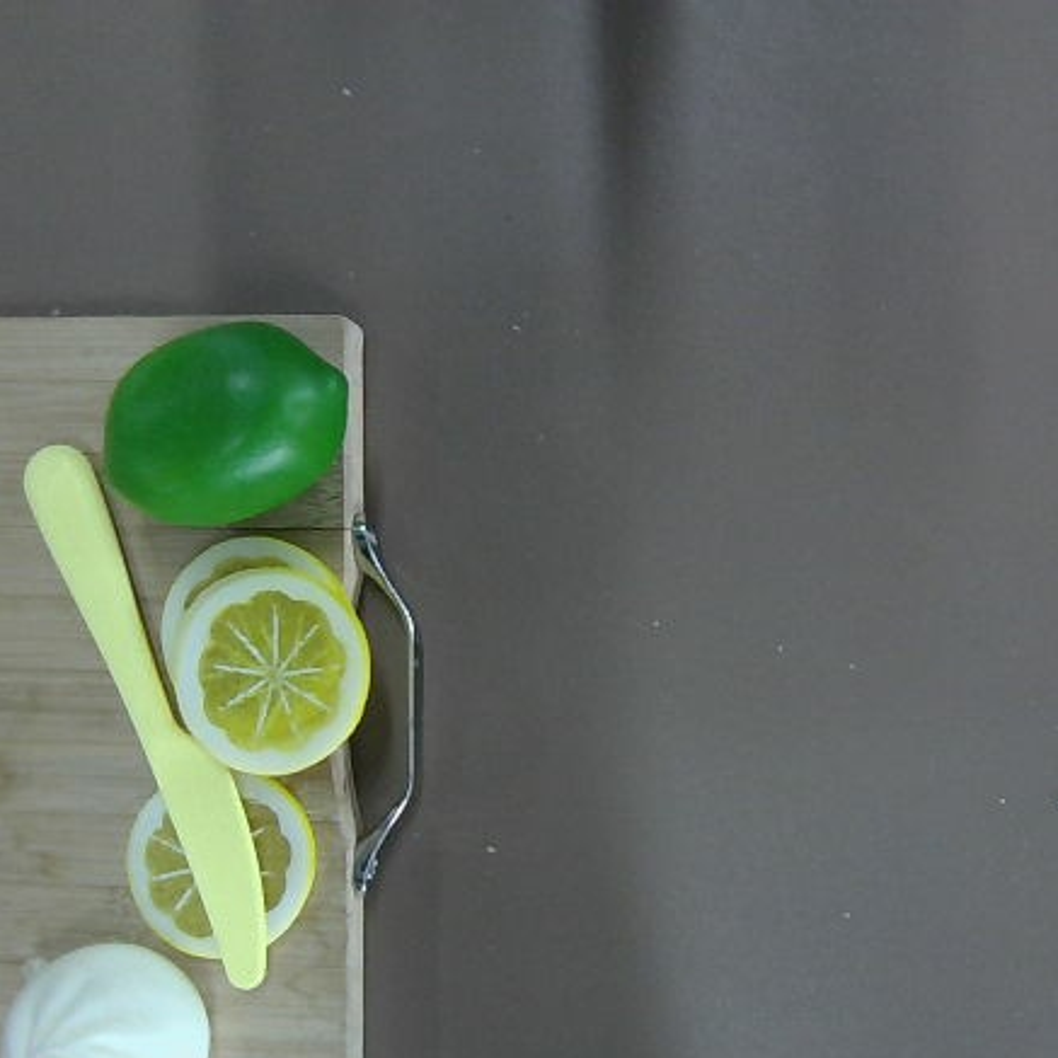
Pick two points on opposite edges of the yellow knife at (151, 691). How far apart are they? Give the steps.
Actual span ~ 16.9 cm
Opposite edges: (48, 446), (265, 961)
Span in the image = sqrt((265 - 48)**2 + (961 - 446)**2) = 559 px
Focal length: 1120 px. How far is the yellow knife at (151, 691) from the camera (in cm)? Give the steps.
Distance from the camera = focal length * actual span / span in the image = 1120 * 16.9 / 559 = 33.9 cm
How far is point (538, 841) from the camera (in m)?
0.35
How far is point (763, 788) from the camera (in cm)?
34.7
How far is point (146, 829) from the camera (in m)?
0.34
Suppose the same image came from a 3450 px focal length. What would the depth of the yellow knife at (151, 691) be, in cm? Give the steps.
Distance from the camera = focal length * actual span / span in the image = 3450 * 16.9 / 559 = 104.3 cm
